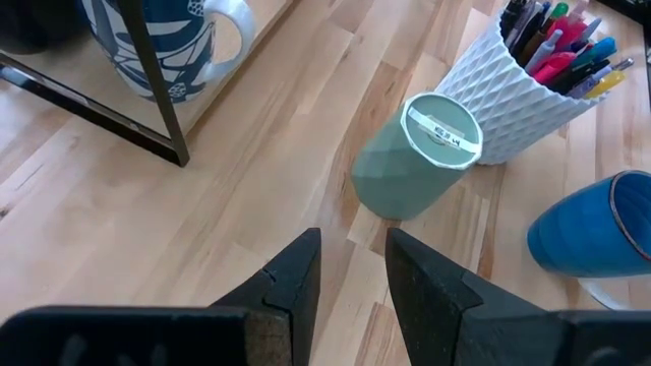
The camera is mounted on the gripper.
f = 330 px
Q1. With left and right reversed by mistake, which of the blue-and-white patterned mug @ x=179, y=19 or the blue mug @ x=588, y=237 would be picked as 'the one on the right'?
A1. the blue-and-white patterned mug

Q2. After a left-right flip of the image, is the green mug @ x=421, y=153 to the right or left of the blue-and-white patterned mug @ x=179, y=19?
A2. left

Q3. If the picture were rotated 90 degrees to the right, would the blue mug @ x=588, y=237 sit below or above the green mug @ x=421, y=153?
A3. below

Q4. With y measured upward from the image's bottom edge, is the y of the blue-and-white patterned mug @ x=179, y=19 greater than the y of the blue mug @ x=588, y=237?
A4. yes

